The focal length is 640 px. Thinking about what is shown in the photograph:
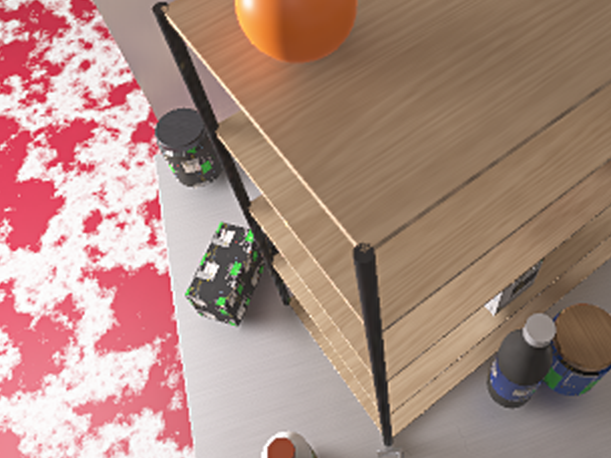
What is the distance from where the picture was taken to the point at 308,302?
2.555 feet

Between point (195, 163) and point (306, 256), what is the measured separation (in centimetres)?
39.9

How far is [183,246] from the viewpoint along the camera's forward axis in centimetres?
100.6

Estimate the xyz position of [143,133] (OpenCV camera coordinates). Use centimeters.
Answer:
(-47.4, -28.5, 192.7)

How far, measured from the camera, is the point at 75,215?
5.980ft

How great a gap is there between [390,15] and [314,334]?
571 mm

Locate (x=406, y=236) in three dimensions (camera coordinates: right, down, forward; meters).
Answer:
(0.079, 0.005, 0.493)

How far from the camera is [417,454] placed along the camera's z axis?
82.2 centimetres

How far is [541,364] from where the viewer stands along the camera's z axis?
0.69 metres

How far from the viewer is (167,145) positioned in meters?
0.96

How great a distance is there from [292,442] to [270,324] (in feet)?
0.74

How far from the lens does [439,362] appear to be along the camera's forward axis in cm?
72.3

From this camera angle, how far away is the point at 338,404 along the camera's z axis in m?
0.86

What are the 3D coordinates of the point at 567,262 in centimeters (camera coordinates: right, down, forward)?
(32.0, 4.1, 75.4)

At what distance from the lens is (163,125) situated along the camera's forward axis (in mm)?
975
